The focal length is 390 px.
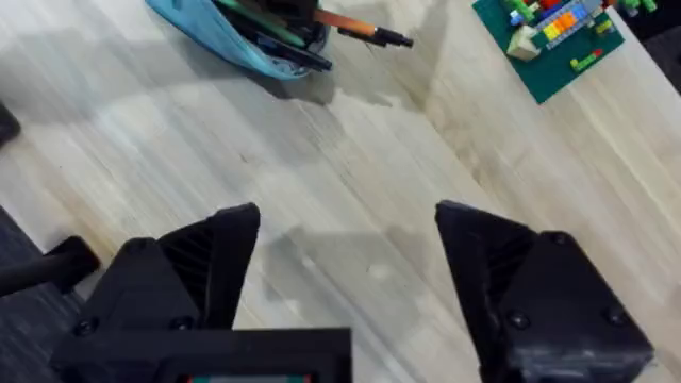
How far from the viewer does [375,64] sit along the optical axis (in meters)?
0.495

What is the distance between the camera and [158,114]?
45.9cm

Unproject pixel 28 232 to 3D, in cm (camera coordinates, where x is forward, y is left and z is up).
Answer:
(43.5, 35.5, -5.2)

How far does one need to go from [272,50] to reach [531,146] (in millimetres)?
352

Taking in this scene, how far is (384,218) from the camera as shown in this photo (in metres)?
0.487

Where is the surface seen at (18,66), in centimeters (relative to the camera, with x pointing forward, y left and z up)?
(44.2, 37.1, 13.6)

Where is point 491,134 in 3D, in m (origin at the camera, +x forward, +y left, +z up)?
(0.510, -0.191, 0.068)

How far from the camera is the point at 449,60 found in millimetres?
508

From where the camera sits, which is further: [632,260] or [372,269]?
[632,260]

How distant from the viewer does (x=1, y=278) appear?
0.331 metres

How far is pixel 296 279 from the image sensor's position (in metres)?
0.470

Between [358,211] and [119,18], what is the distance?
364mm

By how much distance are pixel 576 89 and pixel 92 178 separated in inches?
24.51

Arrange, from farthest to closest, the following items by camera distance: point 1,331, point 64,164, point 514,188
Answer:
point 1,331, point 514,188, point 64,164

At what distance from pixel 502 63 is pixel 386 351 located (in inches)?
15.82

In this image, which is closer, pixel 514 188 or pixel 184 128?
pixel 184 128

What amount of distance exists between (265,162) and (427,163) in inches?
7.99

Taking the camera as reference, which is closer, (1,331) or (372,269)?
(372,269)

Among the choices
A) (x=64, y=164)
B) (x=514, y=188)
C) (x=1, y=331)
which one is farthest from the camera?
(x=1, y=331)

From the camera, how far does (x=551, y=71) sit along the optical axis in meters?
0.522

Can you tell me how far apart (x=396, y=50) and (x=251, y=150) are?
22.3 cm

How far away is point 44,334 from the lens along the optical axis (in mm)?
1182

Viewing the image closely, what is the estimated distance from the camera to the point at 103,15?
45.6cm
